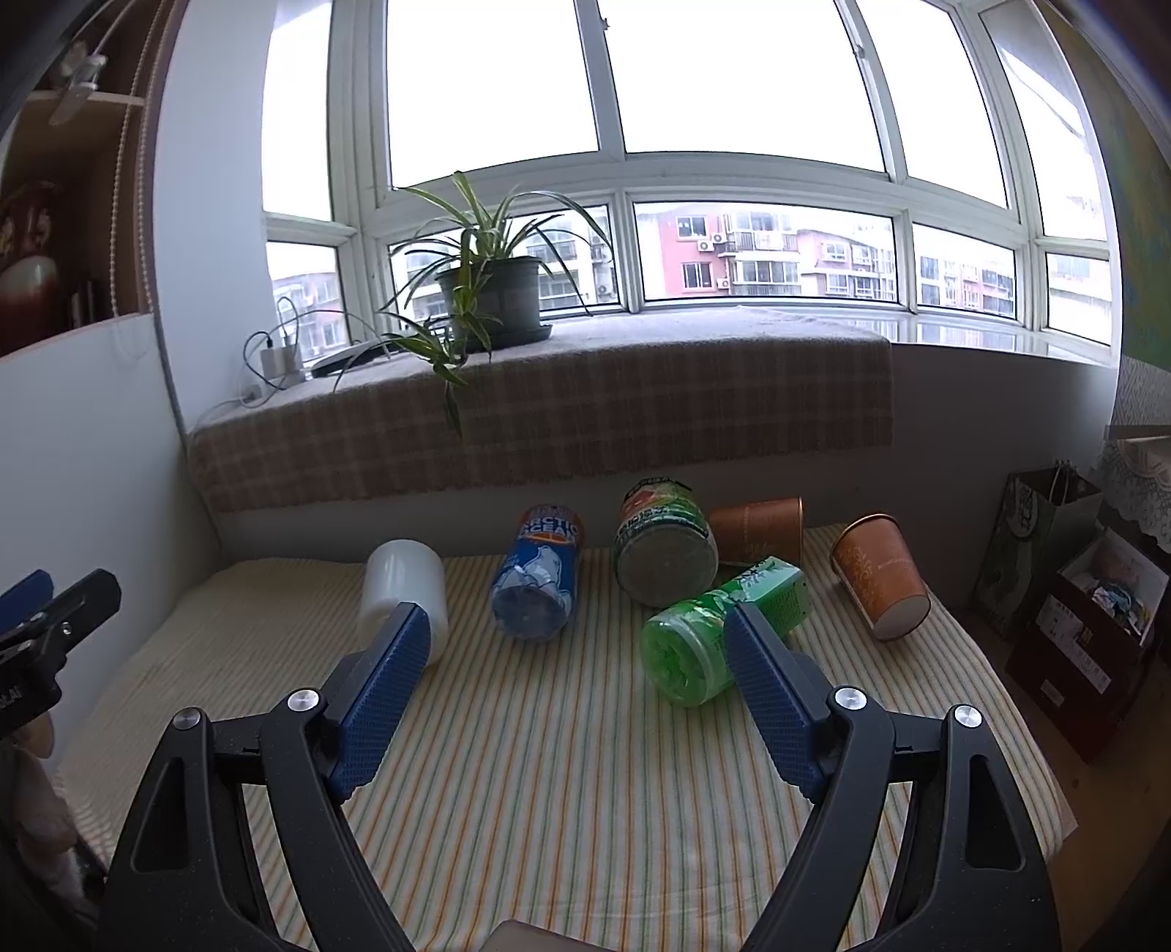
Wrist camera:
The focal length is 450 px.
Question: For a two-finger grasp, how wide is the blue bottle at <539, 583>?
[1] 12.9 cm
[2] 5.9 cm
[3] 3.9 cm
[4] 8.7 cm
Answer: [2] 5.9 cm

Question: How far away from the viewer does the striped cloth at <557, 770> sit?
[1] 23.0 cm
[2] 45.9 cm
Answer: [1] 23.0 cm

